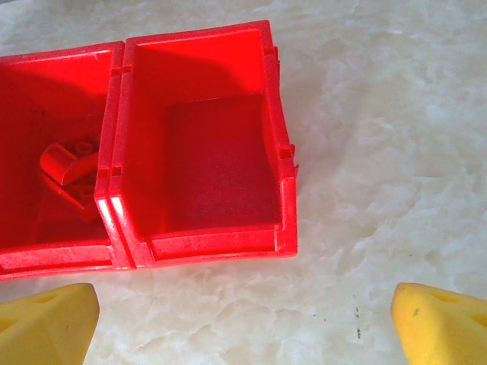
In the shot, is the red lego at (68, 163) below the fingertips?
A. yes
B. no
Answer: B
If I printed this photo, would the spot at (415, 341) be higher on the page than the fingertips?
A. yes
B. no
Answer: B
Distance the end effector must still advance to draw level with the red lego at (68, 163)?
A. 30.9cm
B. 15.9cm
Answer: B
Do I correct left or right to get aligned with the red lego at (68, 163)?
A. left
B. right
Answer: A
